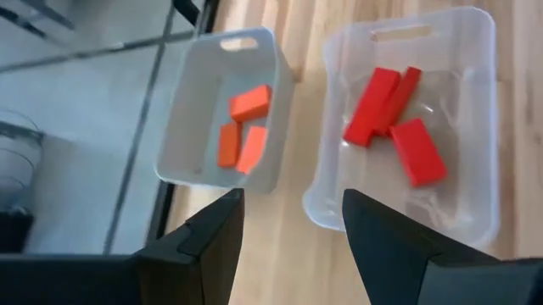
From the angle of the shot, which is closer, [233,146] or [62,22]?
[233,146]

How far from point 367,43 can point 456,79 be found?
0.369ft

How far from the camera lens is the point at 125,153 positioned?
6.028 ft

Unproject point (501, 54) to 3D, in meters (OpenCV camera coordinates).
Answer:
(0.234, -0.103, 0.278)

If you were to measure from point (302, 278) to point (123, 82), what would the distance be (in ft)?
7.285

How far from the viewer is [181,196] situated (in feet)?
1.360

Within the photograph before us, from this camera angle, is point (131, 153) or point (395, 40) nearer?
point (395, 40)

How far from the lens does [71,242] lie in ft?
6.107

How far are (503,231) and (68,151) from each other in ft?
8.666

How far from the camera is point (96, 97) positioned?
217.3cm

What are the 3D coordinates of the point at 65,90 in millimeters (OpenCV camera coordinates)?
(-1838, -576, 2404)

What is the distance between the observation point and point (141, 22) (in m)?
2.181

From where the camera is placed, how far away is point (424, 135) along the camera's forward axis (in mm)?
259

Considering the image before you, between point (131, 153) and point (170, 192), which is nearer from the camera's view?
point (170, 192)

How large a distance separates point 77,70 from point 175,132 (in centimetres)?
269.0

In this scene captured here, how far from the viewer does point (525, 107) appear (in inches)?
10.18

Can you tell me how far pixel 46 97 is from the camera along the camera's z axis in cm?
250.7

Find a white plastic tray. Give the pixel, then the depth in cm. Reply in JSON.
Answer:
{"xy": [190, 127], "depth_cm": 38.4}
